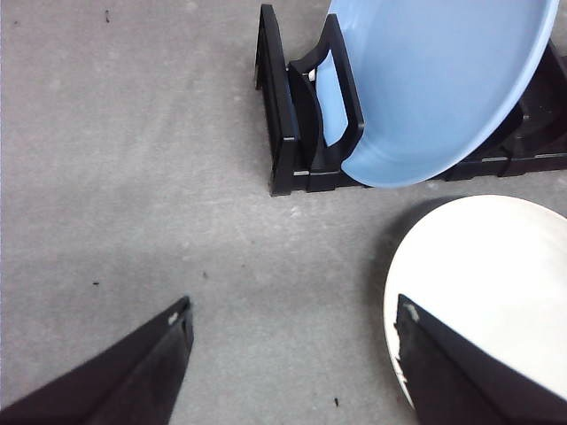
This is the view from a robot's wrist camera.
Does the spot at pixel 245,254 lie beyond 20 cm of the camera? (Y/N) Y
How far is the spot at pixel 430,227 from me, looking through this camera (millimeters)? That's 313 mm.
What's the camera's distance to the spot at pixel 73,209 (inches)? Approximately 11.8 in.
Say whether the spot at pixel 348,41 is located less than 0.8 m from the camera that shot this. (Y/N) Y
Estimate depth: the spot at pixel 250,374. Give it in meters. Roughly 0.272 m.
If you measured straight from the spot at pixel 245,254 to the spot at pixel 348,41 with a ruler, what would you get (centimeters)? About 19.7 cm, straight-line.
